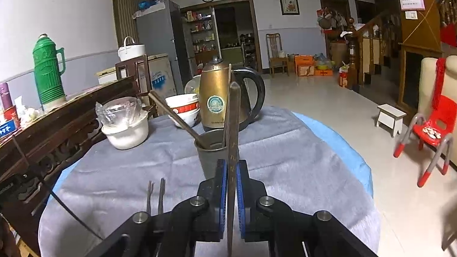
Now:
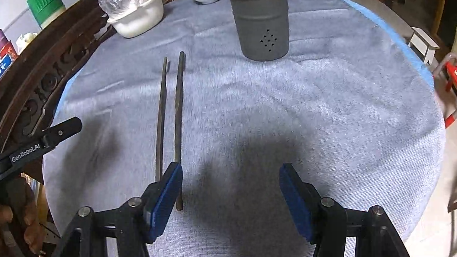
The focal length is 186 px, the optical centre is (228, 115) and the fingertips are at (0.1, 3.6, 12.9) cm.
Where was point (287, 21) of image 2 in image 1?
[239, 162]
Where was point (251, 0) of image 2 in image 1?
[211, 153]
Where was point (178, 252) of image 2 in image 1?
out of view
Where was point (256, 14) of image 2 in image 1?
[214, 161]
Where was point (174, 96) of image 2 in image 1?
[157, 214]
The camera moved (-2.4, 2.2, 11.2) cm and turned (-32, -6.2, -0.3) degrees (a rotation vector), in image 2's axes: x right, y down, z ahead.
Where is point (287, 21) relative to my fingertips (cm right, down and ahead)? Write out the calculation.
In image 1: (239, 162)
Lens distortion: too large to triangulate
Depth ~ 22.0 cm
Right of the camera ~ 7.9 cm
Down from the camera ~ -12.7 cm
From the fingertips = (right, down, depth) - fingertips = (7.9, -12.7, 22.0) - (0.1, 3.6, 12.9) = (7.8, -16.3, 9.1) cm
Would closing now pinch that exact spot? no
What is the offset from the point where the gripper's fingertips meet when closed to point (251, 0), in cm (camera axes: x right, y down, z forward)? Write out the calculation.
In image 1: (211, 153)
Lens distortion: too large to triangulate
Depth ~ 18.4 cm
Right of the camera ~ 2.6 cm
Down from the camera ~ -13.3 cm
From the fingertips = (right, down, depth) - fingertips = (2.6, -13.3, 18.4) - (0.1, 3.6, 12.9) = (2.5, -16.9, 5.5) cm
Would closing now pinch that exact spot? no
